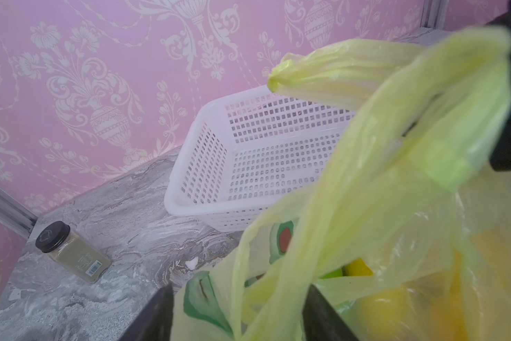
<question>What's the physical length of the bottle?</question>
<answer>10.9 centimeters</answer>
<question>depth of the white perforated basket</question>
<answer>48.4 centimeters</answer>
